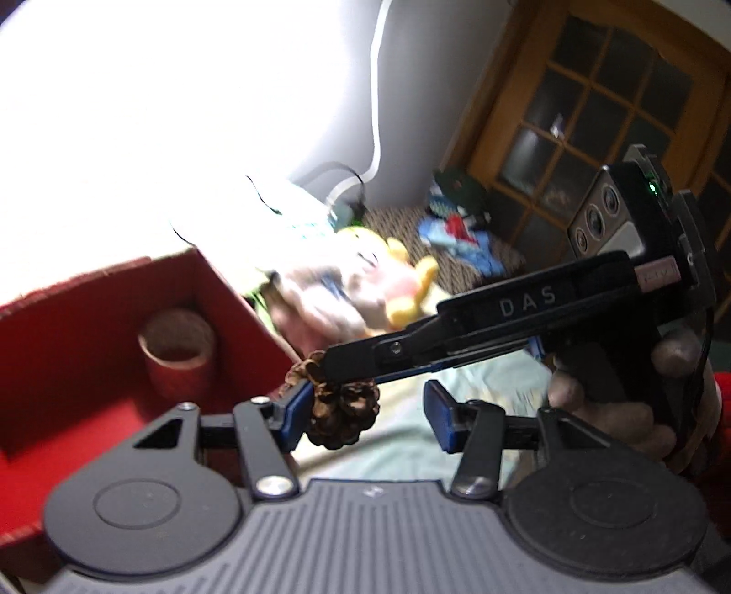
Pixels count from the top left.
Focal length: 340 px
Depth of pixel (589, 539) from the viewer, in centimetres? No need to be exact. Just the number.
4
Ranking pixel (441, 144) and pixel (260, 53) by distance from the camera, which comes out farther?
pixel (441, 144)
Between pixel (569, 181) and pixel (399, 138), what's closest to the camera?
pixel (399, 138)
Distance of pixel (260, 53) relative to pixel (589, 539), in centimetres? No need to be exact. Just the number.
84
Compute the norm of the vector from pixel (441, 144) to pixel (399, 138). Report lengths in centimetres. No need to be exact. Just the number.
34
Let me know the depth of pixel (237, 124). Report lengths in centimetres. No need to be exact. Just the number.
65
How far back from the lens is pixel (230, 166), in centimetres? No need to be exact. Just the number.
71
